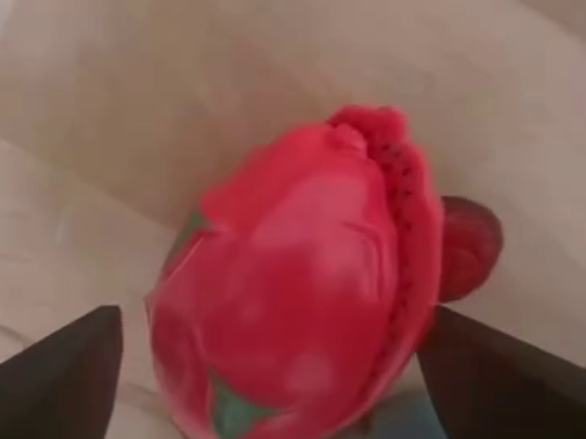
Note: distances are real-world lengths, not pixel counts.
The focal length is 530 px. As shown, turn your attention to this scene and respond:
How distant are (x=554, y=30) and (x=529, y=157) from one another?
26 mm

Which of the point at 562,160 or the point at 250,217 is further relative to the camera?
the point at 562,160

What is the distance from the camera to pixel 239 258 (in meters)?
0.085

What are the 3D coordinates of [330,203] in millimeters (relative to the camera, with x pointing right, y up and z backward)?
(6, 3, -85)

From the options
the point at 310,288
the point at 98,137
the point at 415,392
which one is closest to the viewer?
the point at 310,288

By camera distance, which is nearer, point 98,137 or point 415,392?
point 98,137

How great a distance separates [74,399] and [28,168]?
59 millimetres

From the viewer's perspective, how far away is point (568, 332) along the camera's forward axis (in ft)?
0.472

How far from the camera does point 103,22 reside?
101mm

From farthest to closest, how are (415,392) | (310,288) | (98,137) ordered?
(415,392) > (98,137) > (310,288)

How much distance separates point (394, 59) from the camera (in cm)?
11.1

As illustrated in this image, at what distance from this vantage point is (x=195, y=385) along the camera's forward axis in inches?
3.56

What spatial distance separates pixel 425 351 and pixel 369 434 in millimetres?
52

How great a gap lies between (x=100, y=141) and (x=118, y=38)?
2.2 centimetres

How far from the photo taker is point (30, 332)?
12.8 centimetres

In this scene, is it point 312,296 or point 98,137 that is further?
point 98,137

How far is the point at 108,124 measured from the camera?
0.109 metres

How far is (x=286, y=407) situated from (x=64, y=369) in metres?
0.037

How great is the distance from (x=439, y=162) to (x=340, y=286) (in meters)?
0.050

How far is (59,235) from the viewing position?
118mm

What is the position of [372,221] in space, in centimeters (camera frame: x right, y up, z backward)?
(1.2, 0.0, -8.6)

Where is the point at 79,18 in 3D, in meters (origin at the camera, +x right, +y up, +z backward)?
(-0.042, 0.040, -0.100)

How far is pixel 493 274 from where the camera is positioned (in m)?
0.134
